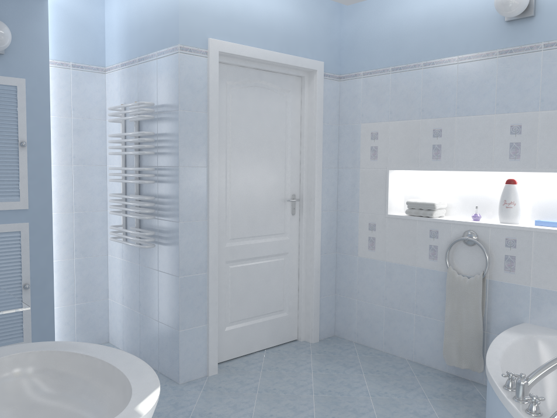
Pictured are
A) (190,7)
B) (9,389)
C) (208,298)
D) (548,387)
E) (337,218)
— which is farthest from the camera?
(337,218)

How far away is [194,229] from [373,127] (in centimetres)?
152

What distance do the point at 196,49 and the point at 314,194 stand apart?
138 cm

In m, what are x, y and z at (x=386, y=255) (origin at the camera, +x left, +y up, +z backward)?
(-0.78, -0.33, -3.75)

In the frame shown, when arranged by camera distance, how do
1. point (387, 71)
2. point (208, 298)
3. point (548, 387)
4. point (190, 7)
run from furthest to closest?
point (387, 71) → point (208, 298) → point (190, 7) → point (548, 387)

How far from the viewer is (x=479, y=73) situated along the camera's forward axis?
3.17 m

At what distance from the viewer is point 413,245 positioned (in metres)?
3.58

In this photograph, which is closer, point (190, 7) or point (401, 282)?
point (190, 7)

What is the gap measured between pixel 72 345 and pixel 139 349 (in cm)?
224

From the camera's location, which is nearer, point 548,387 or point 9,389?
point 9,389

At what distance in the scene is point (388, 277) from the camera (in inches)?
147

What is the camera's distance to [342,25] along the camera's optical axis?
12.9 feet

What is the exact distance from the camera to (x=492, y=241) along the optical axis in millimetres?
3168

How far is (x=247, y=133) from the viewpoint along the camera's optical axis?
11.7 feet

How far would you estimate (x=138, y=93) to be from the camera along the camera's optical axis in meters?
3.40

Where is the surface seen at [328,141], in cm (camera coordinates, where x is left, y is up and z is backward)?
(-38, 51, -395)

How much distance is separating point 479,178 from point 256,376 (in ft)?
6.36

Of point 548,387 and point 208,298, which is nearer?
point 548,387

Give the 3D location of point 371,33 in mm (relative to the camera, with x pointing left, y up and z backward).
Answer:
(-673, 1271, -3754)

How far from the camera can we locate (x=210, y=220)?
3.24 meters

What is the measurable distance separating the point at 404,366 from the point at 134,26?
9.52 ft

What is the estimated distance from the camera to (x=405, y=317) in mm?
3655

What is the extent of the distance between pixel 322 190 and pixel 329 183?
0.31 feet
